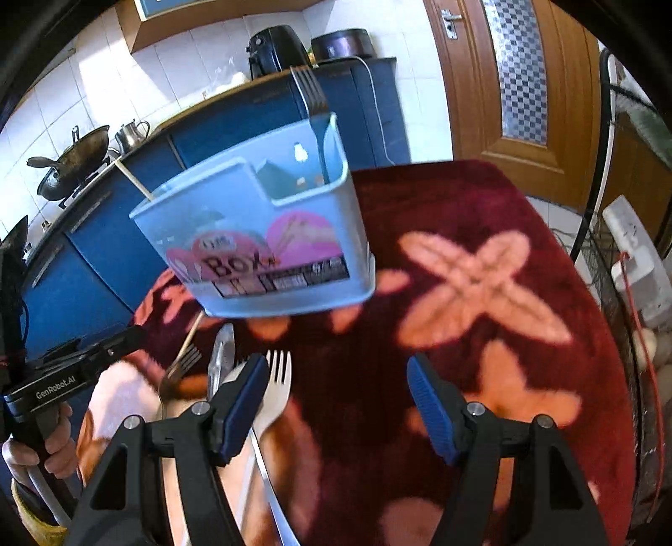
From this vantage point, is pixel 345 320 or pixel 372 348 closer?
pixel 372 348

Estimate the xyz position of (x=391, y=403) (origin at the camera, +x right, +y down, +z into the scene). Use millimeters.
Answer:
(33, 69, 146)

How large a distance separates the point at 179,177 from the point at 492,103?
1392 millimetres

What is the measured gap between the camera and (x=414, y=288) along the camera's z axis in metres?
0.210

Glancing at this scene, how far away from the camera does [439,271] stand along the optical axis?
0.215 metres

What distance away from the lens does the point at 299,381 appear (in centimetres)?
17.4

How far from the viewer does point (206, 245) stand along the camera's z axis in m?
0.173

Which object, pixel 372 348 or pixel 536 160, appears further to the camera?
pixel 536 160

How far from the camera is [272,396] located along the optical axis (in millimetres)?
168

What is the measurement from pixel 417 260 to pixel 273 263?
0.426ft

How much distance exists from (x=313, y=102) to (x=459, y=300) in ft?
0.603

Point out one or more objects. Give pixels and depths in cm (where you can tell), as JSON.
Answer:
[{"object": "kettle", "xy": [132, 130]}, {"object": "wooden door", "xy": [525, 84]}, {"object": "knife", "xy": [223, 357], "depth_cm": 20.0}, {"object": "white plastic fork", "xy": [277, 387], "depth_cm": 17.2}, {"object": "metal fork", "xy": [183, 366], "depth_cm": 20.6}, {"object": "wok", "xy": [76, 160]}]

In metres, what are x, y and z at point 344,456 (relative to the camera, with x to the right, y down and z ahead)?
(0.004, 0.097, 0.130)

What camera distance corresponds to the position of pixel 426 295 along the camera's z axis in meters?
0.202

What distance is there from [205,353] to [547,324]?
0.968 feet

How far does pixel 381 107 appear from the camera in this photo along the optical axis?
3.515ft

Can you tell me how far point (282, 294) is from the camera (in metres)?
0.216
